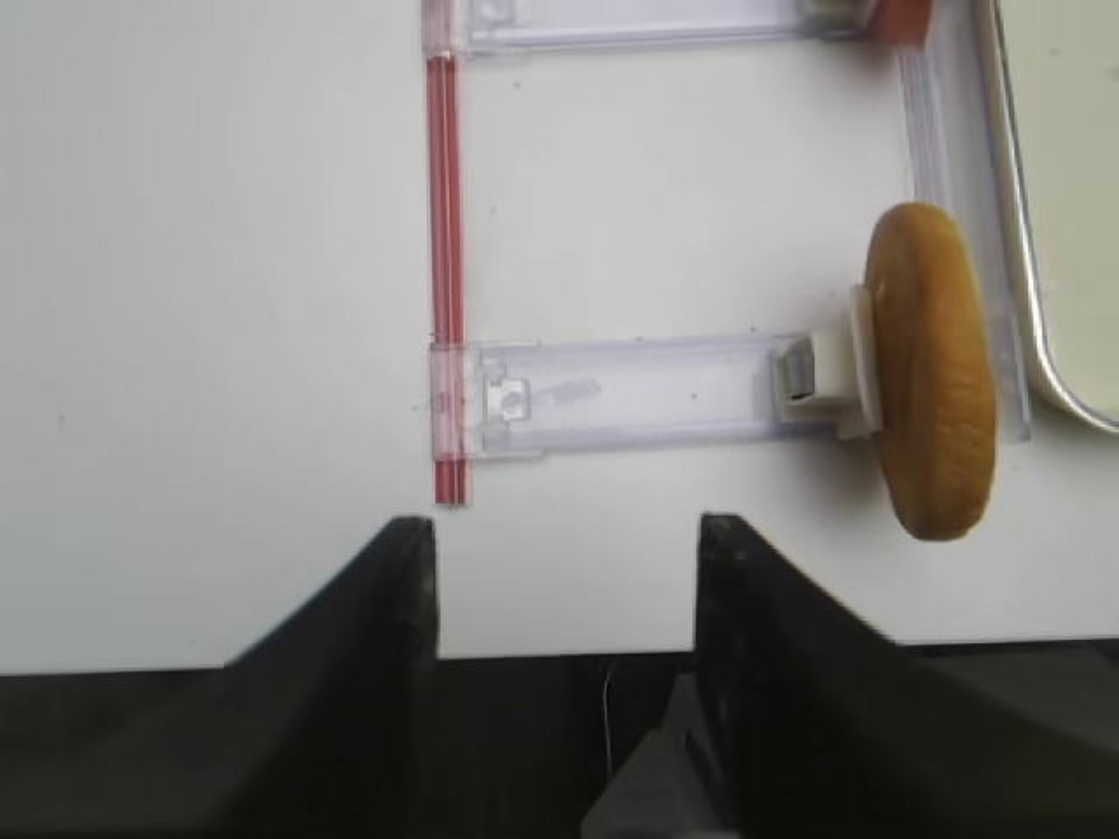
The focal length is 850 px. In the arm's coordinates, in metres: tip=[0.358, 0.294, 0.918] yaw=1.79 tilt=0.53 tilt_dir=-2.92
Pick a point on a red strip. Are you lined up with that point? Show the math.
Red strip: pixel (451, 472)
Going straight down, the gripper lands at: (561, 539)
Offset right in the image ≈ -0.035 m
Offset up in the image ≈ 0.022 m
Image right, in the arm's axes = (cos(yaw), sin(yaw)) = (cos(1.79), sin(1.79)) = (-0.217, 0.976)
Image up, in the arm's axes = (-sin(yaw), cos(yaw)) = (-0.976, -0.217)
Move = offset right × image right + offset up × image up = -0.035 × (-0.217, 0.976) + 0.022 × (-0.976, -0.217) = (-0.014, -0.039) m
Target = tip + move = (0.358, 0.294) + (-0.014, -0.039) = (0.344, 0.255) m
Length of the move = √((-0.014)² + (-0.039)²) = 0.041 m
Lined up (within 0.02 m)? 0.041 ≥ 0.02, so no
